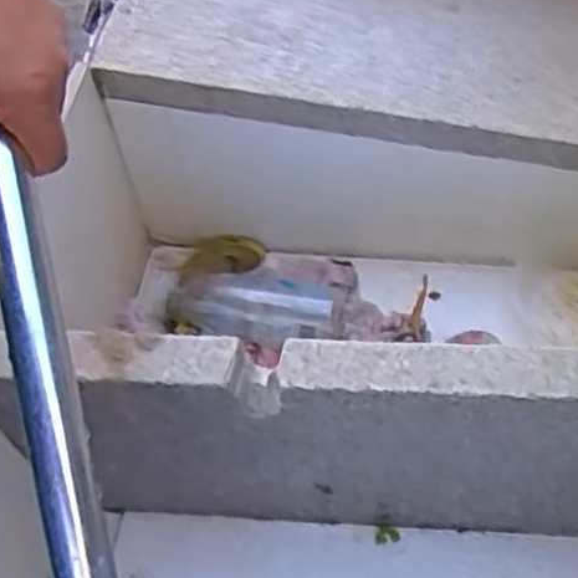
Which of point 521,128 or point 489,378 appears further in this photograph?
point 521,128

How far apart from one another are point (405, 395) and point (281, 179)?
33.0cm

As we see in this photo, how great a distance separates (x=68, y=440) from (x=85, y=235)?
0.429 m

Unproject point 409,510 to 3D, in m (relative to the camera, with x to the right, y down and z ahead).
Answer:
(0.089, 0.159, 0.616)

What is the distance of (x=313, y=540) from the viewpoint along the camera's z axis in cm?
65.6

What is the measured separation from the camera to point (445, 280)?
785 millimetres

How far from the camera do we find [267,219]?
30.88 inches

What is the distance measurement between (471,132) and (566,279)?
0.200m

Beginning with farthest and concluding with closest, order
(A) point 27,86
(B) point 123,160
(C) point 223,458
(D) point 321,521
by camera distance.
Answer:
(B) point 123,160, (D) point 321,521, (C) point 223,458, (A) point 27,86

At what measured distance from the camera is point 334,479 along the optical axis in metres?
0.580

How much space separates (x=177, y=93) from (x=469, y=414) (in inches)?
14.36

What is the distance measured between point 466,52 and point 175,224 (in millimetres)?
322

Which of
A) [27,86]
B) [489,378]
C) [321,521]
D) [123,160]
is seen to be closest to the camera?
[27,86]

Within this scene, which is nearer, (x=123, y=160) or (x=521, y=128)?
(x=521, y=128)

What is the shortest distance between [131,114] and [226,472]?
308mm

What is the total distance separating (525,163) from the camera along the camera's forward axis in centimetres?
67.9

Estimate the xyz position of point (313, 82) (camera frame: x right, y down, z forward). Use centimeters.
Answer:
(2.1, -17.2, 66.9)

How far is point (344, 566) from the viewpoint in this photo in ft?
2.124

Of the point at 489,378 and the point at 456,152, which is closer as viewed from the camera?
the point at 489,378

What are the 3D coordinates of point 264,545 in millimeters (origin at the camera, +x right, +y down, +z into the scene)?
(-16, 192, 661)

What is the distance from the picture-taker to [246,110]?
26.68 inches

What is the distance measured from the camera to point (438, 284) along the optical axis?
2.564 ft

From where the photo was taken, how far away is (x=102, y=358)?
49.5 cm
